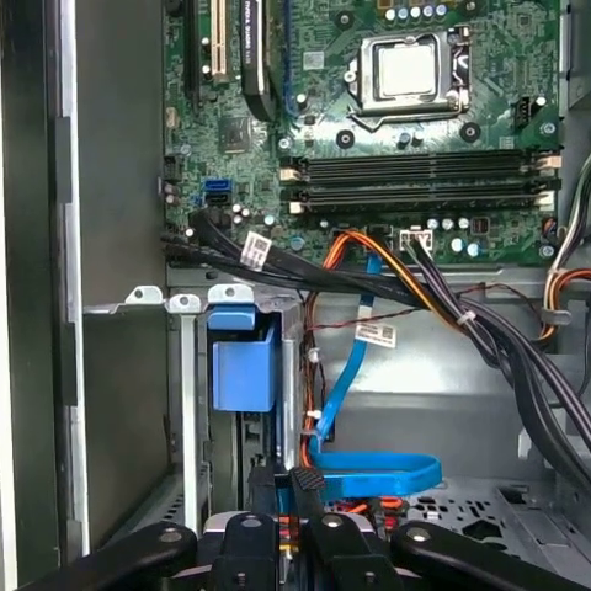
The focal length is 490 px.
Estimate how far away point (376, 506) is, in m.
0.191
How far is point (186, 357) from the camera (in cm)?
19.0
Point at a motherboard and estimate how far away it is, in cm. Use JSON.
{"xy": [393, 120], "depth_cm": 30.3}
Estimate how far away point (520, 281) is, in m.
0.302
